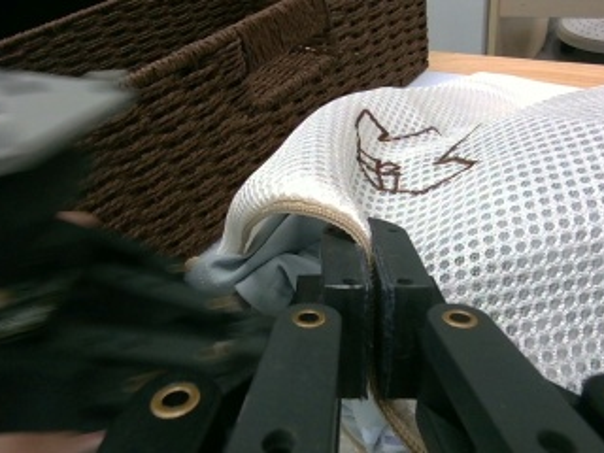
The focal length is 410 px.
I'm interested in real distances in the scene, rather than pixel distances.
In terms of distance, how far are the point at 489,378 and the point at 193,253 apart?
9.56 inches

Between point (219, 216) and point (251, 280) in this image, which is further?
point (219, 216)

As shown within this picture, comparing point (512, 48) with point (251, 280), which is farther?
point (512, 48)

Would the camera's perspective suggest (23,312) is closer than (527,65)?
Yes

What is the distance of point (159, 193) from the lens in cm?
25.0

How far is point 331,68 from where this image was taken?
315mm

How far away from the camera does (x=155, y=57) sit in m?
0.475

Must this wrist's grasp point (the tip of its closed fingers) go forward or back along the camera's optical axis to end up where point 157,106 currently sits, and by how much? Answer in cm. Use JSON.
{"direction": "forward", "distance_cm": 11.9}

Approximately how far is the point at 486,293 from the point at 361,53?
27.8 centimetres

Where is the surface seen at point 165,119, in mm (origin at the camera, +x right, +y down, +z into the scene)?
(-77, -60, 236)

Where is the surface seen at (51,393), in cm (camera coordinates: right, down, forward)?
(-6.8, 4.6, 11.6)

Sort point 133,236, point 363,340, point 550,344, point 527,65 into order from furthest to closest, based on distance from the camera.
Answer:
1. point 527,65
2. point 133,236
3. point 550,344
4. point 363,340

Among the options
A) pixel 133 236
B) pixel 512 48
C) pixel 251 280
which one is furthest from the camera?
pixel 512 48

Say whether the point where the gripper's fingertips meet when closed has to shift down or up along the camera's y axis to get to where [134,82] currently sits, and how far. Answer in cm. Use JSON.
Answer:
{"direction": "up", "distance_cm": 8.1}

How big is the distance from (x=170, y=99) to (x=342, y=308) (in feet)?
0.642

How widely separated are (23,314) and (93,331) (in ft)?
0.061

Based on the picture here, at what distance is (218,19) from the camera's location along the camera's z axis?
508mm

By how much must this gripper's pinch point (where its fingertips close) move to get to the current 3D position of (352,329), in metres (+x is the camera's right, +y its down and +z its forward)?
(-0.006, 0.014, -0.032)

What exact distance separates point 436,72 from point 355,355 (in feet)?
1.306

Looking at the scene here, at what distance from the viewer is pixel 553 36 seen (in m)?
1.523

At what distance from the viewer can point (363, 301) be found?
79mm

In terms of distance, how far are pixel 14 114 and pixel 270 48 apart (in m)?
0.198

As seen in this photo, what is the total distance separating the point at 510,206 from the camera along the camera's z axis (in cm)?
11.6

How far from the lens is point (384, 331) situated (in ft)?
0.259

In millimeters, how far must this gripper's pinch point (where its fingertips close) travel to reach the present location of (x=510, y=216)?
44

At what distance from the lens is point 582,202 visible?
4.18 inches

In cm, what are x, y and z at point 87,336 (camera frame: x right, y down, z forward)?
(-6.3, 3.3, 12.5)
